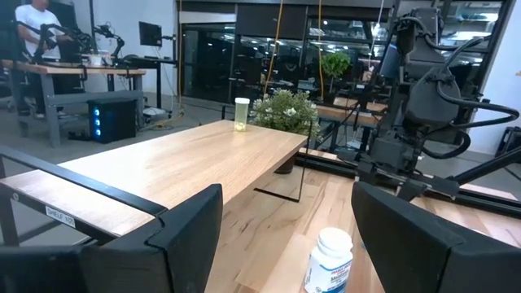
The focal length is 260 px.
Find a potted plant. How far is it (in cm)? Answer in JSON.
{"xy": [285, 112], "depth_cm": 62.4}
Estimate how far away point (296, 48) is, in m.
4.026
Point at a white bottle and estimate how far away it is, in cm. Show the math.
Pixel: (331, 255)
Opposite edges: (310, 257), (350, 267)
Apparent size = sqrt((350 - 310)**2 + (267 - 257)**2) = 41 px
Real size ~ 4.9 cm
Depth = focal length * real size / apparent size = 260 * 4.9 / 41 = 31.1 cm
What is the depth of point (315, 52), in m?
4.100
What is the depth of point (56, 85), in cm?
267.5
